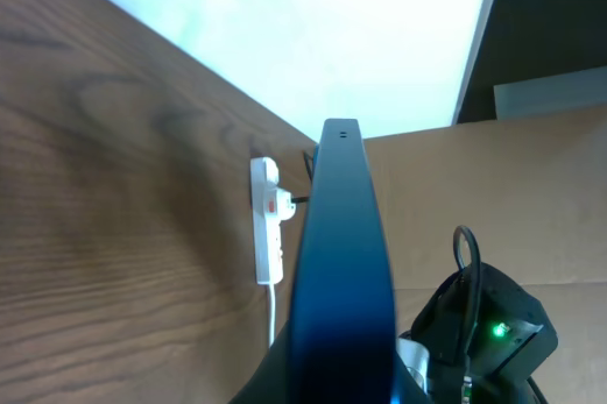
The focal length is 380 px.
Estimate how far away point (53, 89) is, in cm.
28.8
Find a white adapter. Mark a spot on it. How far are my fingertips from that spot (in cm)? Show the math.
Where the fingertips would meet: pixel (321, 328), depth ≈ 9.5 cm
White adapter: pixel (274, 207), depth ≈ 59.0 cm
Forward = object depth − fingertip depth = 59.0 − 9.5 = 49.5 cm
Right of the fingertips ≈ -7.9 cm
Down from the fingertips ≈ -1.4 cm
Total distance = √(forward² + right² + down²) = √(49.5² + (-7.9)² + (-1.4)²) = 50.1 cm
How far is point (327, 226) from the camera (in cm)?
7.5
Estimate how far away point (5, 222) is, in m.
0.245
